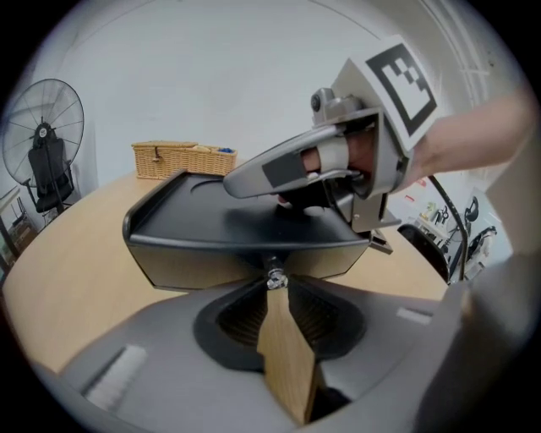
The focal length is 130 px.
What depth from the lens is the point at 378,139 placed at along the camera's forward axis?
0.233 feet

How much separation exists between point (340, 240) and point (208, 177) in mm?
192

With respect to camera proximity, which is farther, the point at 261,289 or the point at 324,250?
the point at 324,250

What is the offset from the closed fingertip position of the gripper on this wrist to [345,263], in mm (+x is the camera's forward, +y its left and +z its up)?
(31, -82, -6)

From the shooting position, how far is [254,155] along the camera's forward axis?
0.76 metres

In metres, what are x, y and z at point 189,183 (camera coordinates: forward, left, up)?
(0.144, 0.106, 0.041)

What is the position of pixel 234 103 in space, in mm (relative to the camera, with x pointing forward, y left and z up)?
(578, 220, 648)

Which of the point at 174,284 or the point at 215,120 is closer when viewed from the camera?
the point at 174,284

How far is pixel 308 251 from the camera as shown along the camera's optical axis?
0.353ft

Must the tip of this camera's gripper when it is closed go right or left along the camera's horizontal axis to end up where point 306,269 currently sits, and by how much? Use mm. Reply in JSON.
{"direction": "right", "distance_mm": 27}

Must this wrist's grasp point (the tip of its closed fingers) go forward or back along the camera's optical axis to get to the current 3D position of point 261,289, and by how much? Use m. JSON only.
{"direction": "back", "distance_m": 0.032}

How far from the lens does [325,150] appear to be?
0.10 metres

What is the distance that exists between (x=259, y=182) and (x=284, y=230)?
0.171 feet

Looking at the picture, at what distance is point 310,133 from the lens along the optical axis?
10.0cm

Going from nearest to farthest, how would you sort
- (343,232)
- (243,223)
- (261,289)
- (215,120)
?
(261,289) → (243,223) → (343,232) → (215,120)

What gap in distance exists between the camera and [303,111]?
639 mm

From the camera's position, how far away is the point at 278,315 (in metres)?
0.11

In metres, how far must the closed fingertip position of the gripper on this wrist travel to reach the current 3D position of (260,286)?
0.04

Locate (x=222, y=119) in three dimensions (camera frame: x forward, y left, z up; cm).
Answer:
(61.9, 29.5, 56.9)

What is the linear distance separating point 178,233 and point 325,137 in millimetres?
141

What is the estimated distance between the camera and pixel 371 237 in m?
0.13

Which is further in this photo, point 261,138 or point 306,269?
point 261,138

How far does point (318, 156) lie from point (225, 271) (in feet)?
0.42

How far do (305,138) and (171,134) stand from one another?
95.9 cm

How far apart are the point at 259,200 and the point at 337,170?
9.1 centimetres

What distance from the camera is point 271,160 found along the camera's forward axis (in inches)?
4.30

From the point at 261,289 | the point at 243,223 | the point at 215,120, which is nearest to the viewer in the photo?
the point at 261,289
